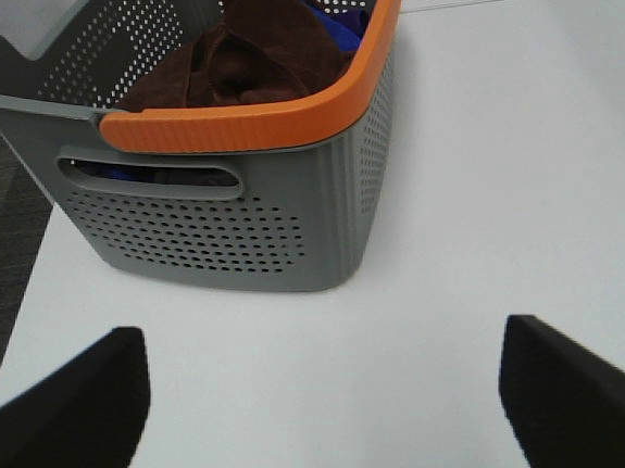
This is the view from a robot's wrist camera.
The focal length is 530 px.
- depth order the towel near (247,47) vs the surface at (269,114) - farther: The towel near (247,47)
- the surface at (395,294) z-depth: 419 mm
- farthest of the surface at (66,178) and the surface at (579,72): The surface at (579,72)
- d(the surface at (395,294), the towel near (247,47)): 240 mm
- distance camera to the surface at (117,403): 105 mm
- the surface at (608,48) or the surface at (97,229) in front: The surface at (97,229)
